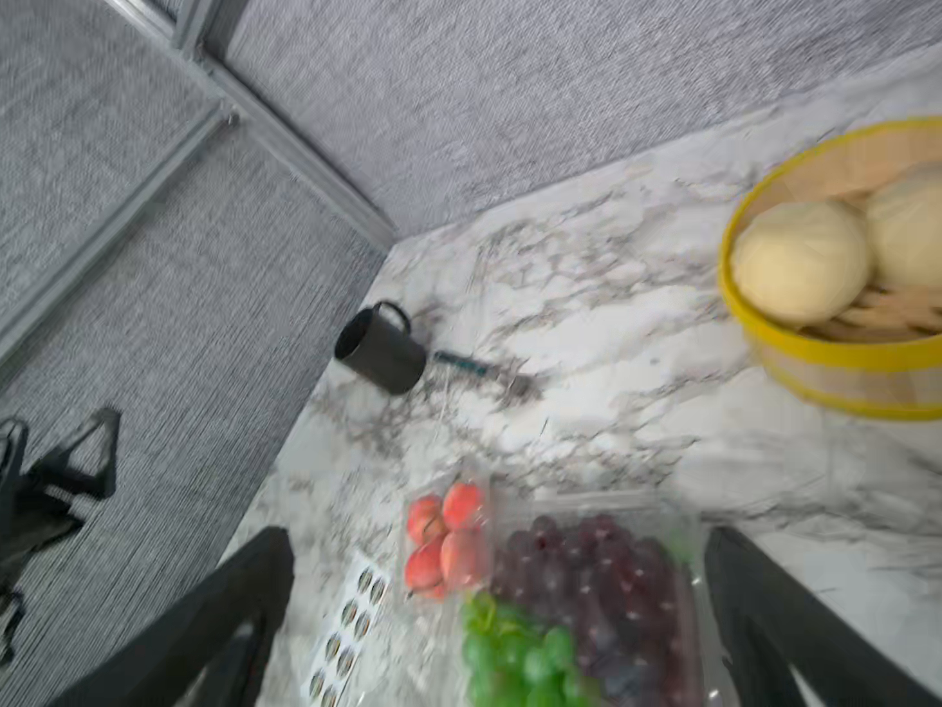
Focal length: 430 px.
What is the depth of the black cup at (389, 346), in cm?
59.9
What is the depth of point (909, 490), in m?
0.23
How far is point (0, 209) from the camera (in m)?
0.61
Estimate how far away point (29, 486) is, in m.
0.32
